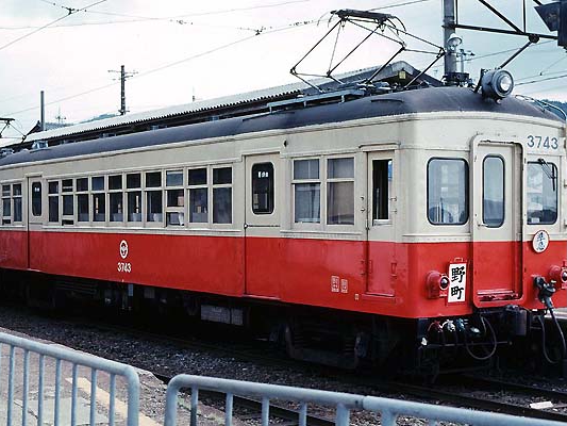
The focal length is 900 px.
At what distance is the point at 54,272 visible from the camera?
1641cm

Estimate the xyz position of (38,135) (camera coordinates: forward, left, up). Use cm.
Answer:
(3116, 851, 268)

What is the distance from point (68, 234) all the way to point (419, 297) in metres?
8.36

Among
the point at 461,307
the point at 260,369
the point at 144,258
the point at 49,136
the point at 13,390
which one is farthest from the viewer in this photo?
the point at 49,136

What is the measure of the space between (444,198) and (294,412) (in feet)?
10.7

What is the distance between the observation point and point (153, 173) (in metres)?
13.3

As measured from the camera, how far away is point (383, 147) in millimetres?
9533

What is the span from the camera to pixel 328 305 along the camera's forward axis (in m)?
10.1

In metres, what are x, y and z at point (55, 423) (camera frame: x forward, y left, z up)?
(5.03, 1.28, -1.18)

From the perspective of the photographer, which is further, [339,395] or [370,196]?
[370,196]

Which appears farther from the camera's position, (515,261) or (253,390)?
(515,261)

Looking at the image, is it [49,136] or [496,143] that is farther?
[49,136]

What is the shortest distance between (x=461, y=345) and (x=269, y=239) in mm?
2719

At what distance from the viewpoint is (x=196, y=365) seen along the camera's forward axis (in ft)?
38.7

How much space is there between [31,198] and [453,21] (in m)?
8.56

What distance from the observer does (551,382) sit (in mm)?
10795

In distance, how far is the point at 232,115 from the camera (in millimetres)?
13444

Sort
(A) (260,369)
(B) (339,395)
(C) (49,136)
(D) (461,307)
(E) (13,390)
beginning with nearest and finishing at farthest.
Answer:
(B) (339,395)
(E) (13,390)
(D) (461,307)
(A) (260,369)
(C) (49,136)

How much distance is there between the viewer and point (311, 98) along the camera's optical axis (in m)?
11.1

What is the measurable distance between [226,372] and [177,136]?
11.8 feet

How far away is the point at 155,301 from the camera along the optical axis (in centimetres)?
1405

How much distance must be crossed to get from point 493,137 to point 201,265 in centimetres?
446

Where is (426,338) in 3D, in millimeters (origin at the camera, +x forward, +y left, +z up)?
(9456, -1504, -1318)
